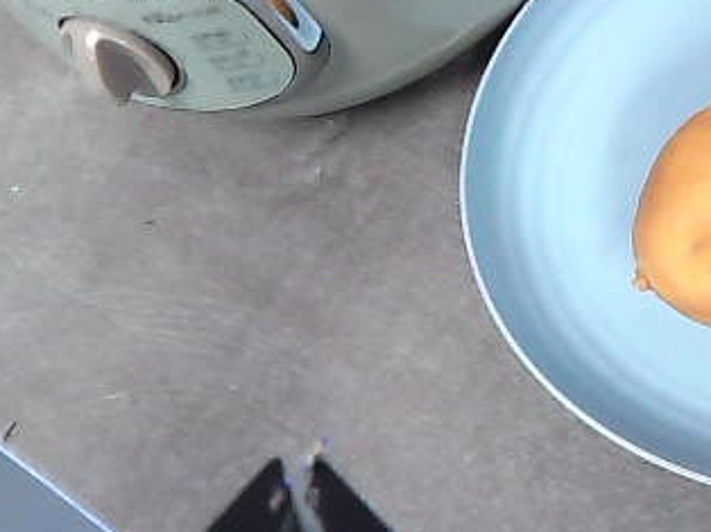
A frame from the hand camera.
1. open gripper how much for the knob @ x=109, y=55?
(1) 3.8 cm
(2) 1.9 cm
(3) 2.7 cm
1
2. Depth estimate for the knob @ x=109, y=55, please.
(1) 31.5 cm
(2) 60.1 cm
1
